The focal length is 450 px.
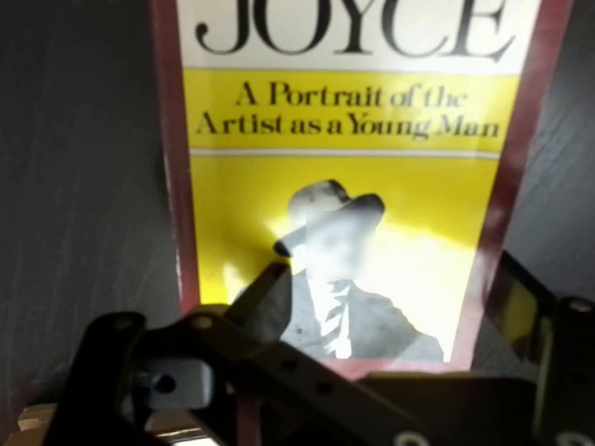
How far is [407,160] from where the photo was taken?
12.9 centimetres

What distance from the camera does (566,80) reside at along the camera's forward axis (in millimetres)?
140

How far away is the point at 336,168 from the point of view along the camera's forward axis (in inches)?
5.13

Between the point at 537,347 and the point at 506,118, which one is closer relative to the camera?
the point at 537,347

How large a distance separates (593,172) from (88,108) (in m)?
0.16

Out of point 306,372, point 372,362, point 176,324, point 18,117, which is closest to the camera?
point 306,372

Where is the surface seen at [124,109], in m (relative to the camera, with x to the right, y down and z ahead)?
(-0.051, -0.033, 0.133)

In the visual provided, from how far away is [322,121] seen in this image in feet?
0.41

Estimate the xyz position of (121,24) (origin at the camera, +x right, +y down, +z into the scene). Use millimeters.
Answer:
(-48, -54, 122)

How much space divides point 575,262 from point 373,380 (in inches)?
4.96

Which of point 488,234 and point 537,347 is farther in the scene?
point 488,234

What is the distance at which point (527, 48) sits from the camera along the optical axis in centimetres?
11.8

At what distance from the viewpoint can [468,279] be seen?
14.8 centimetres

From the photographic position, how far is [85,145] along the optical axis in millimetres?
137

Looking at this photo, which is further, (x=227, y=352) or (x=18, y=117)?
(x=18, y=117)

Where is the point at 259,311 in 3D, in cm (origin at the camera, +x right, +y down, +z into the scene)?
(-1.0, 2.3, 12.0)

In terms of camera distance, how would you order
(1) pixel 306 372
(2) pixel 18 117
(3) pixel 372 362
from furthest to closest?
(3) pixel 372 362, (2) pixel 18 117, (1) pixel 306 372

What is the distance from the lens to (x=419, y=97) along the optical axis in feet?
0.40

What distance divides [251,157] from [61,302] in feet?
0.30

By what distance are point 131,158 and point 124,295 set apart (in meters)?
0.05

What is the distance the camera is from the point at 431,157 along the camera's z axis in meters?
0.13

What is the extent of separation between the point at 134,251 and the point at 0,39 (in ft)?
0.24

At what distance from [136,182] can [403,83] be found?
3.37 inches
